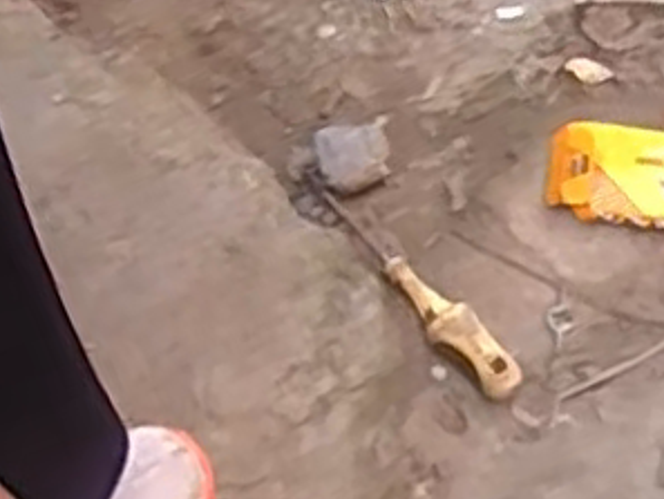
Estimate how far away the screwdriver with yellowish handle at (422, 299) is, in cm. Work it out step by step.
Edge pixels: (325, 197), (518, 391)
Real span ≈ 17.8 cm
Apparent span = √((518 - 325)² + (391 - 197)²) = 274 px
Focal length ≈ 1310 px
Distance = focal length × real span / apparent span = 1310 × 17.8 / 274 = 85.1 cm
